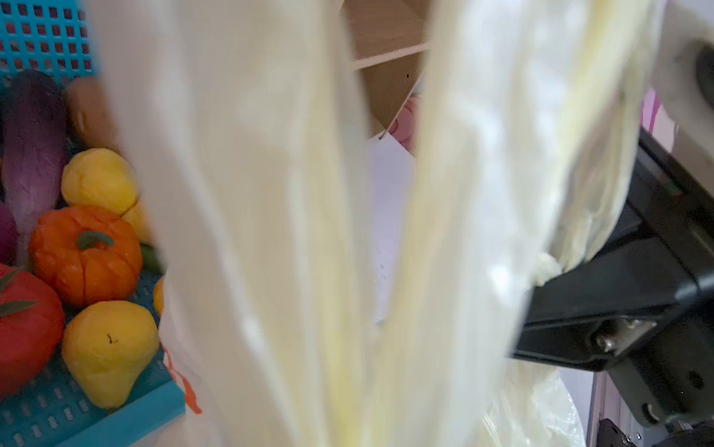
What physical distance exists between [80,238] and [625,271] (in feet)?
1.057

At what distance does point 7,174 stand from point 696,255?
0.423 metres

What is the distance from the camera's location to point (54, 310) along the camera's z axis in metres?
0.245

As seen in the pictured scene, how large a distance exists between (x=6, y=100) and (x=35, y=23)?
75 millimetres

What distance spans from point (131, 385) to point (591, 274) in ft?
0.940

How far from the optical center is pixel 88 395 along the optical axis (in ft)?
0.821

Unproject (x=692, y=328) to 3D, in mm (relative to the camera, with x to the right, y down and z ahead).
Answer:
(114, 34, 126)

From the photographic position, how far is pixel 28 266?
28.1 centimetres

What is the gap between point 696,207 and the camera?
0.127 meters

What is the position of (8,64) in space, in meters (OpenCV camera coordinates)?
(-0.303, -0.126, 0.353)

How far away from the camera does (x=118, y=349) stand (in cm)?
24.7

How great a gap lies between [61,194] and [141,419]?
0.224 meters

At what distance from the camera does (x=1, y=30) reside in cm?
33.9

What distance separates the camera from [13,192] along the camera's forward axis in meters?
0.302

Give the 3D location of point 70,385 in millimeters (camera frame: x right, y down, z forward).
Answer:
(-202, 108, 264)

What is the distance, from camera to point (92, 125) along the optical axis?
35.0cm

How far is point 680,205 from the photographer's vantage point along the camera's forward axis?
0.422ft

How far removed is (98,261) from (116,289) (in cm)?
2.3
